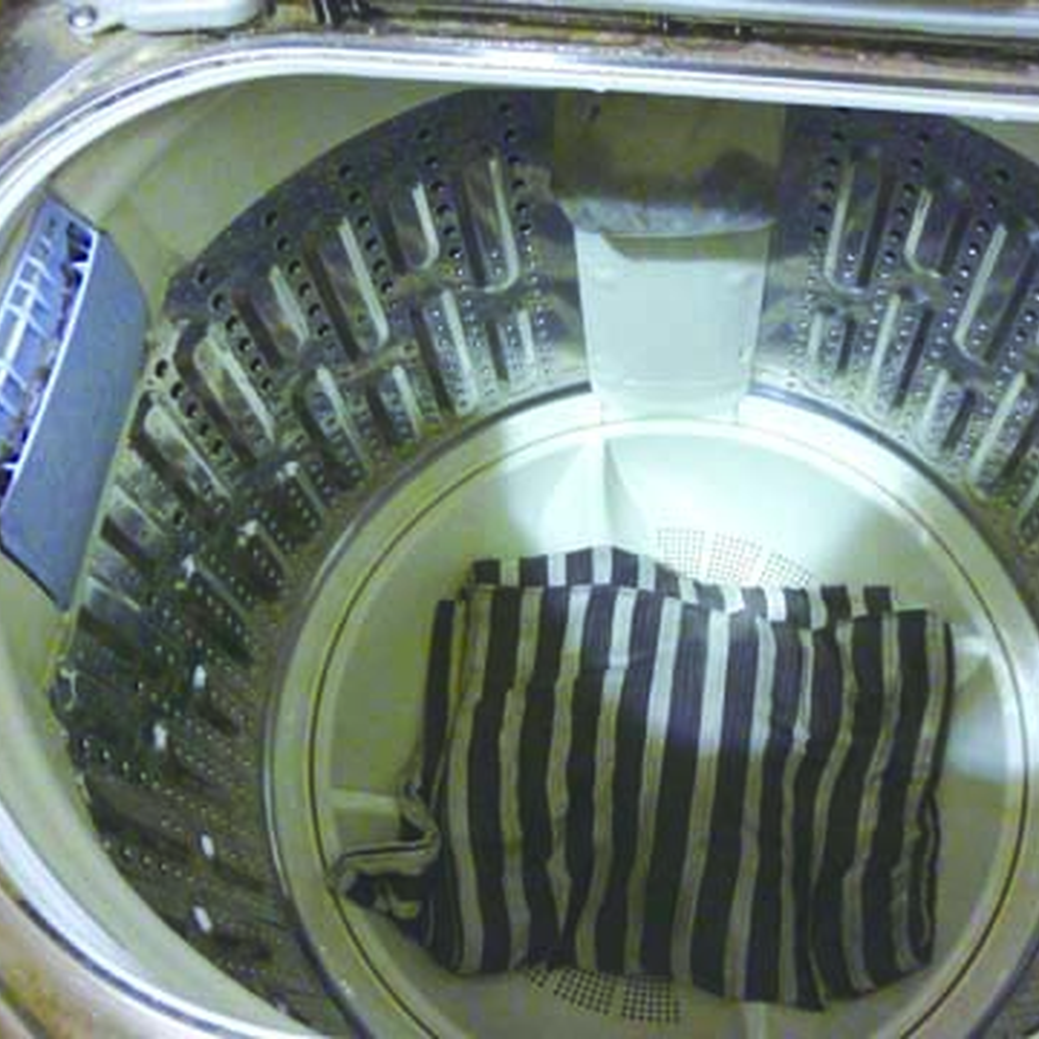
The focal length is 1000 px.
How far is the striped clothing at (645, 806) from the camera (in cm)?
52.1
